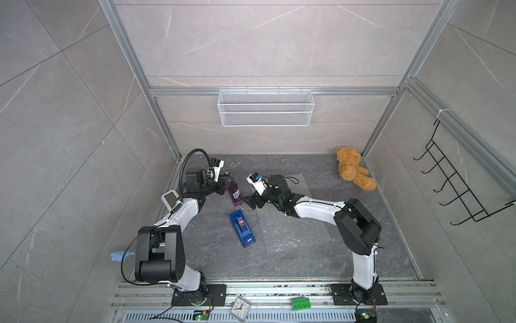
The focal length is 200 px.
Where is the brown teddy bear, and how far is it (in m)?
(350, 171), 0.949 m
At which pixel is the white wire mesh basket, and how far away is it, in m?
(292, 113), 1.006 m
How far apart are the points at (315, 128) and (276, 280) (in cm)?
79.9
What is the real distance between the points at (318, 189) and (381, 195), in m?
0.372
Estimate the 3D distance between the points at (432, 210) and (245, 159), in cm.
92.8
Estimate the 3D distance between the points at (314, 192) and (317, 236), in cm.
25.2
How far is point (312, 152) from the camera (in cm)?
126.9
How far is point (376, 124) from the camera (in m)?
1.099
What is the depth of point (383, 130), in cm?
109.9
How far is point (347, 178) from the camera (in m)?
0.971
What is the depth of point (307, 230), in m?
0.912
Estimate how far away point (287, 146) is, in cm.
121.6
